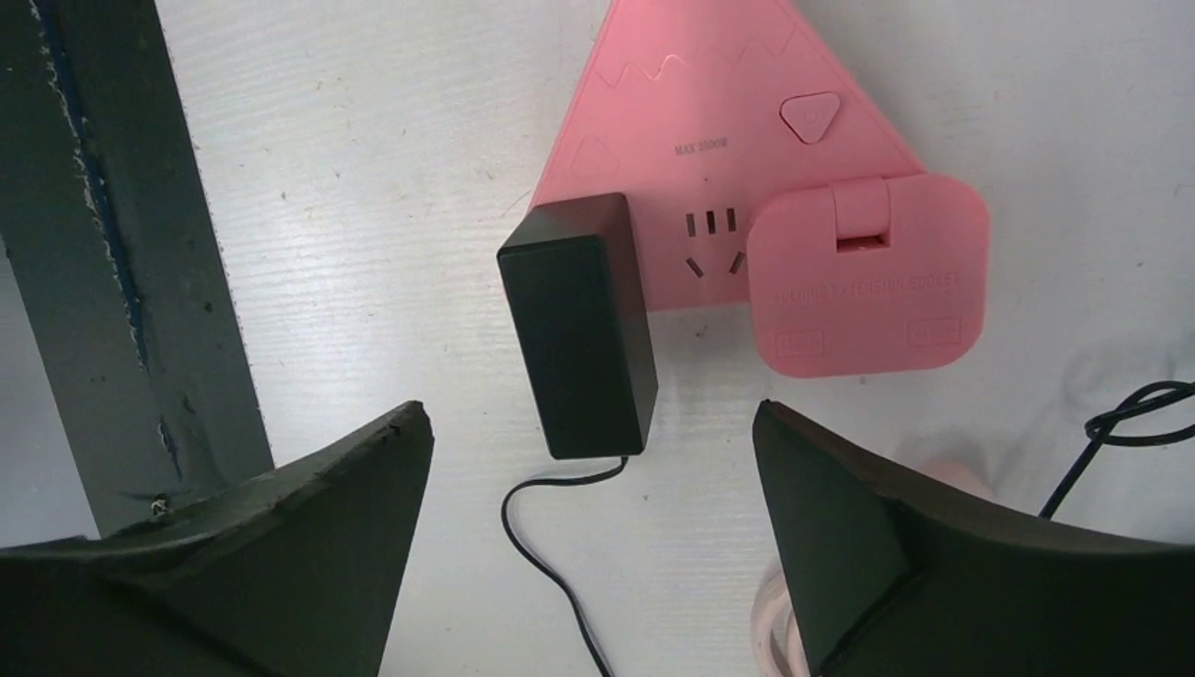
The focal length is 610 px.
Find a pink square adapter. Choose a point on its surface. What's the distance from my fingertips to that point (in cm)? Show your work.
Where the fingertips would meet: pixel (593, 416), depth ≈ 14.9 cm
Pink square adapter: pixel (794, 217), depth ≈ 17.4 cm
Forward = object depth - fingertip depth = 17.4 - 14.9 = 2.5 cm
Right of the fingertips ≈ 5.7 cm
Down from the fingertips ≈ -5.4 cm
Straight-line distance = sqrt(forward^2 + right^2 + down^2) = sqrt(2.5^2 + 5.7^2 + (-5.4)^2) = 8.2 cm
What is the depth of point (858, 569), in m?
0.09
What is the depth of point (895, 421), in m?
0.23
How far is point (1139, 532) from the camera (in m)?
0.22
